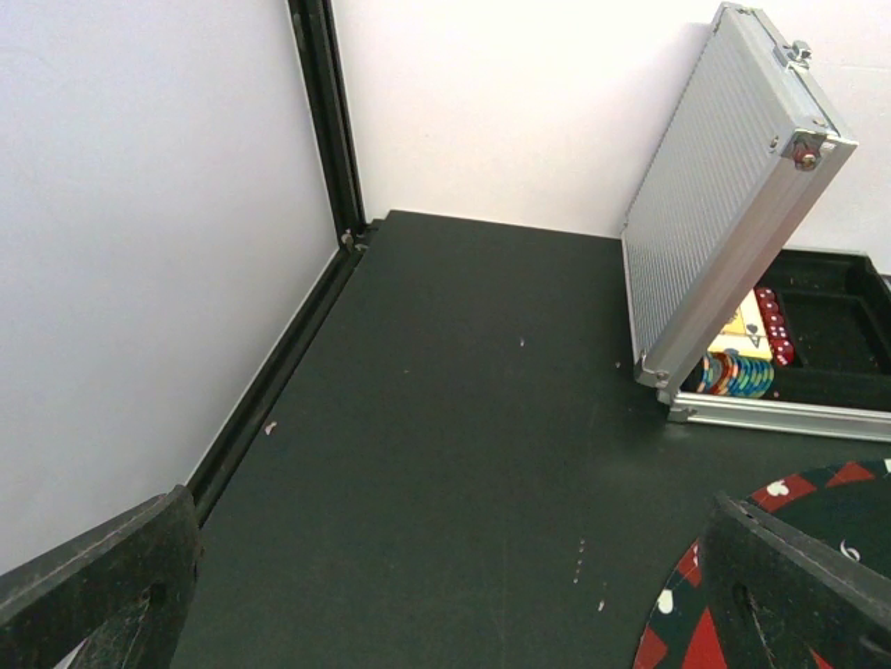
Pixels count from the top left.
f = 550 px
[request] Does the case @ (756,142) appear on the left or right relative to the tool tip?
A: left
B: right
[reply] B
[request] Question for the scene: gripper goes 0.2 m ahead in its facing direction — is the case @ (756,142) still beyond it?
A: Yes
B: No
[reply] A
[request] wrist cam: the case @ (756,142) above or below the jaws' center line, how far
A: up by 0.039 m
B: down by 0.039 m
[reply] A
